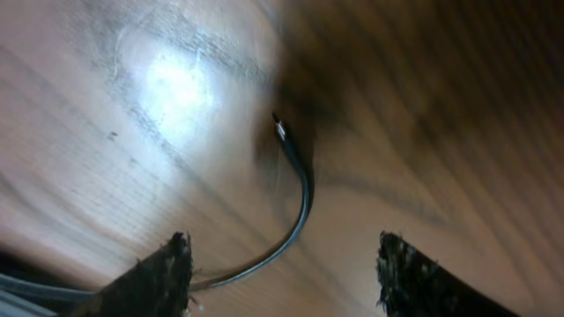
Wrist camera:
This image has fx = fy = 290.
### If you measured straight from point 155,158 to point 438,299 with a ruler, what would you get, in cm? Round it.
It's about 11 cm.

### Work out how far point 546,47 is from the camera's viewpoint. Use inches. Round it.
It's 4 in away.

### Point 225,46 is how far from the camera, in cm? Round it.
The depth is 10 cm.

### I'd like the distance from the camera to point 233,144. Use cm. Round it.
Roughly 12 cm from the viewpoint.

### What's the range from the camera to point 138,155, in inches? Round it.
5 in, roughly.

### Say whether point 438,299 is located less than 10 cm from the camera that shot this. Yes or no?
yes

